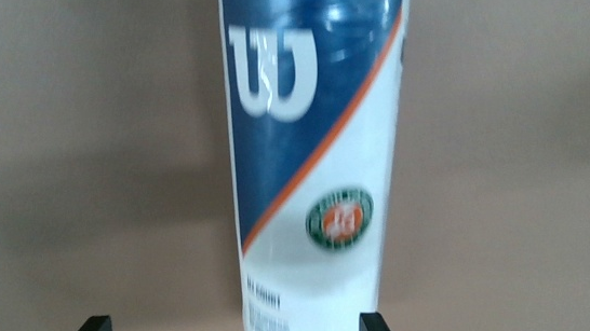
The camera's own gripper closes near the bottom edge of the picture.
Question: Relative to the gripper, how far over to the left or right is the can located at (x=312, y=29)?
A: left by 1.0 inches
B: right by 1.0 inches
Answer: B: right by 1.0 inches

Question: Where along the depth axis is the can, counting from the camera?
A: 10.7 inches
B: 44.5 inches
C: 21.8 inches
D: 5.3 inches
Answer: D: 5.3 inches

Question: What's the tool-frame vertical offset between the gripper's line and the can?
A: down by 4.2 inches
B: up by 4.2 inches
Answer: B: up by 4.2 inches

